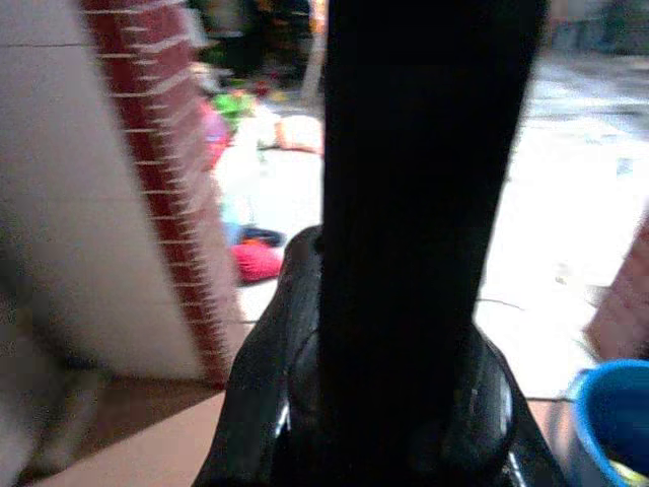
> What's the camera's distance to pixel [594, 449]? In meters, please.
Depth: 0.574 m.
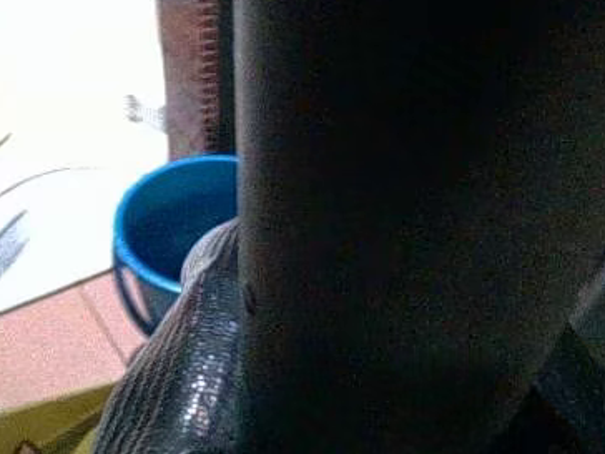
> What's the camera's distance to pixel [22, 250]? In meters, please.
Depth: 1.170 m.
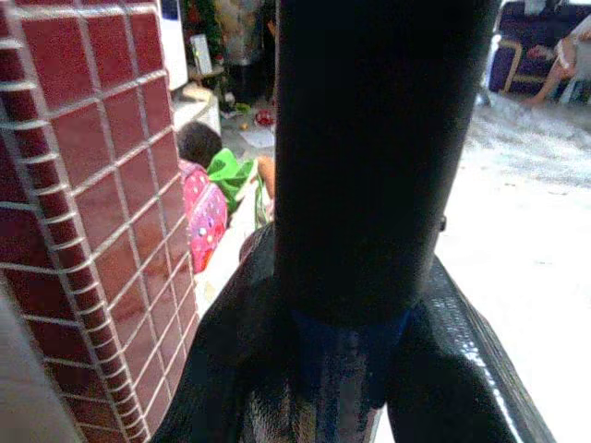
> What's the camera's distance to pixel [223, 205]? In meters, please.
Depth: 0.783 m.
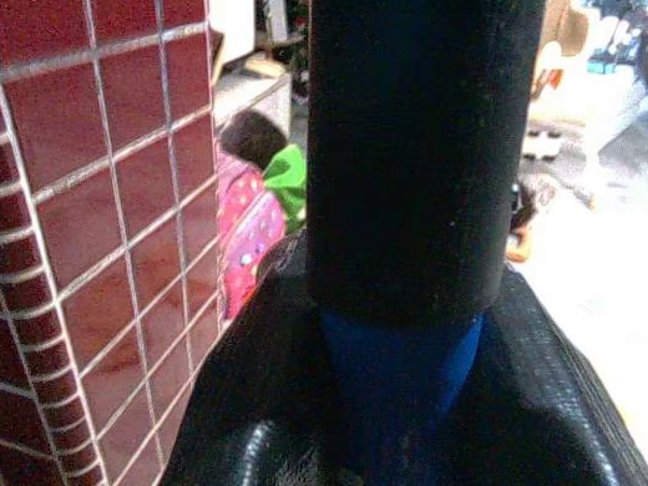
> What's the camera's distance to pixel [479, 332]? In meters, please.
Depth: 0.061 m.
